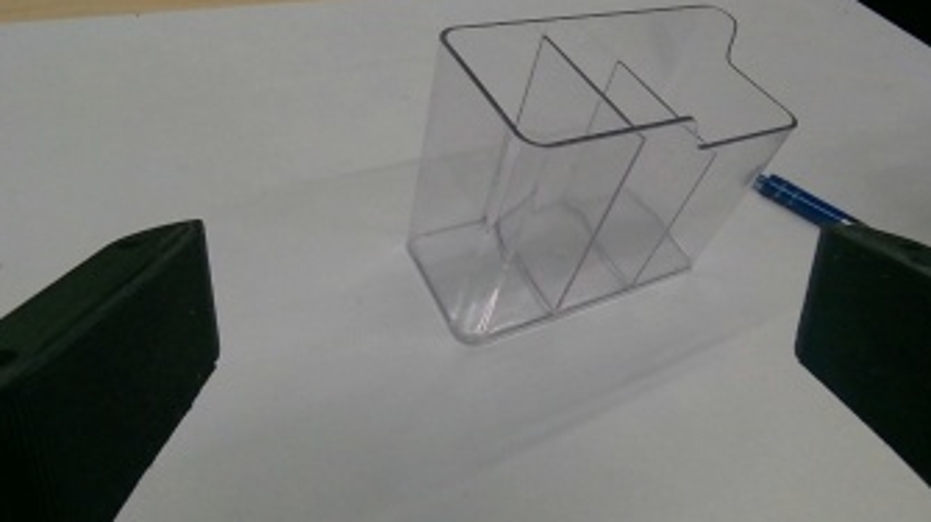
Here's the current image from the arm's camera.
Prompt: Does the organizer measure less than 7 centimeters from side to side? Answer yes or no.
Response: no

Prompt: Give me the depth of the blue pen. Reply in plain English.
Response: It's roughly 32.8 centimeters from the lens.

Prompt: Work out how far the organizer is from the camera's viewpoint. Reply in plain English.
Response: It's about 20.4 centimeters away.

